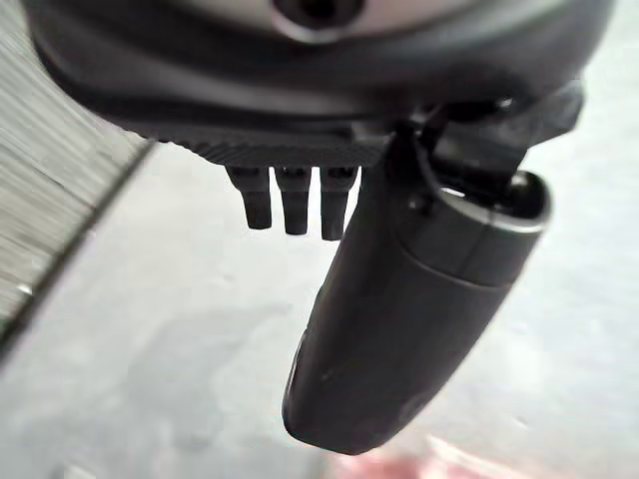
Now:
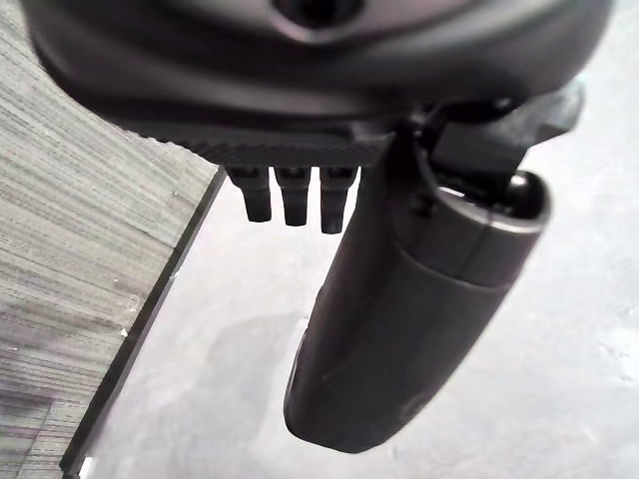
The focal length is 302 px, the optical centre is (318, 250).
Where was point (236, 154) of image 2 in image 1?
on the gripper
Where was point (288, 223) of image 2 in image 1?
on the gripper
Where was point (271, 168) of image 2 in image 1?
on the gripper
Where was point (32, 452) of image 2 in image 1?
hidden
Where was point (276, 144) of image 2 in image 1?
on the gripper
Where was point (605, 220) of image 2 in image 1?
out of view
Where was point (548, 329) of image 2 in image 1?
out of view
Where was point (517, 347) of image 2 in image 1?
out of view
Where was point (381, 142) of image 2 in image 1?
on the gripper
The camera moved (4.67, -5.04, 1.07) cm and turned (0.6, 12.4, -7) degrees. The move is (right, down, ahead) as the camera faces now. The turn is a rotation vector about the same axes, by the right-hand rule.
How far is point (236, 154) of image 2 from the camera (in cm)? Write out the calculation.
Same point in image 1: it moves with the camera, so can't triangulate
Estimated depth ≈ 6.3 cm
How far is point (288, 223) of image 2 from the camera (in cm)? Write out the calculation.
Same point in image 1: it moves with the camera, so can't triangulate
Estimated depth ≈ 8.2 cm
